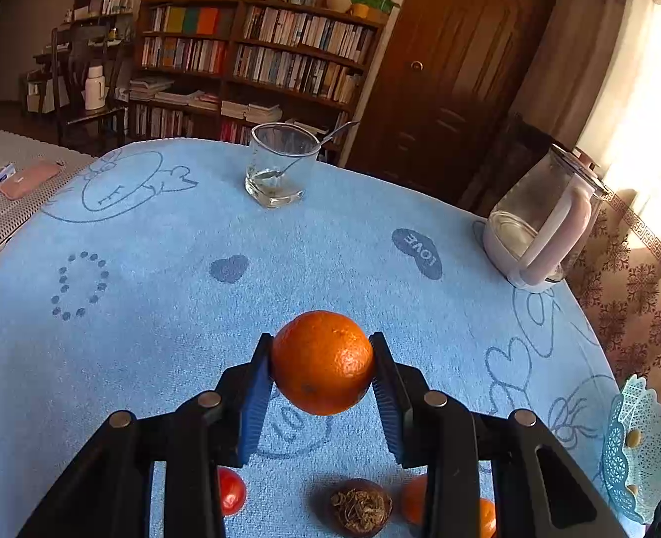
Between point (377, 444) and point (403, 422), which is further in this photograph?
point (377, 444)

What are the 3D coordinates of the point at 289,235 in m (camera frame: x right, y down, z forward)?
(-0.041, -0.034, 0.303)

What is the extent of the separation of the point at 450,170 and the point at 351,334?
2.012 metres

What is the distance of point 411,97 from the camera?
1613 mm

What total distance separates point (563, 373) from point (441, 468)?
35.1 centimetres

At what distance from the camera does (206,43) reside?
4.631 feet

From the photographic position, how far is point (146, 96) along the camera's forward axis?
1.563 metres

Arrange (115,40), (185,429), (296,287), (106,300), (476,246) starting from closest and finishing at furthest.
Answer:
(185,429)
(106,300)
(296,287)
(476,246)
(115,40)

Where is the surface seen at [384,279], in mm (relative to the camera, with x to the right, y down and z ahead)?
(53, 10, 296)

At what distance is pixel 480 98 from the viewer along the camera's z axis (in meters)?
1.511

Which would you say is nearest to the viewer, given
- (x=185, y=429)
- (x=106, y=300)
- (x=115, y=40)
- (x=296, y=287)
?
(x=185, y=429)

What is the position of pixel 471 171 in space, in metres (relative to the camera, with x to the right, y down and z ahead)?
(0.934, -0.633, 1.797)

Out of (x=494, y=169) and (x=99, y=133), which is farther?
(x=99, y=133)

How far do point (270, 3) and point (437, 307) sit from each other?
1808 mm

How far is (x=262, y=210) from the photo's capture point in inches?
12.49

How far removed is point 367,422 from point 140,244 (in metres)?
0.233

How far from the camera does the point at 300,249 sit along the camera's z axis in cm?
29.1

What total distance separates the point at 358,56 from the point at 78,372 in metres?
1.771

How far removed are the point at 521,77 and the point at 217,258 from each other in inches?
81.05

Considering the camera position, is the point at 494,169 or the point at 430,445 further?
the point at 494,169

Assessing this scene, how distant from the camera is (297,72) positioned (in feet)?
4.895

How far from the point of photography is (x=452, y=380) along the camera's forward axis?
0.767 ft

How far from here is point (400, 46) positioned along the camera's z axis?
55.75 inches
